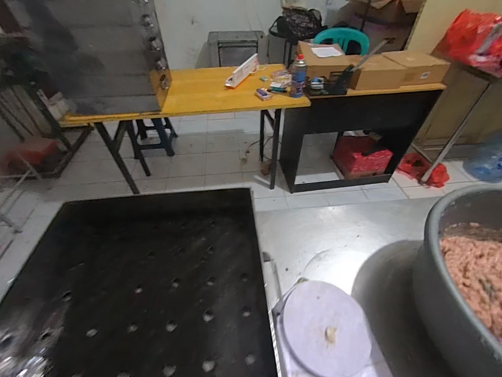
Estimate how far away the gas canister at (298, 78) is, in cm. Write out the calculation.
Edge pixels: (300, 53), (296, 97)
Physical size ~ 22.1 cm
Apparent size = sqrt((300 - 296)**2 + (97 - 53)**2) = 44 px
Focal length ~ 230 px
Distance = focal length * physical size / apparent size = 230 * 22.1 / 44 = 115.5 cm
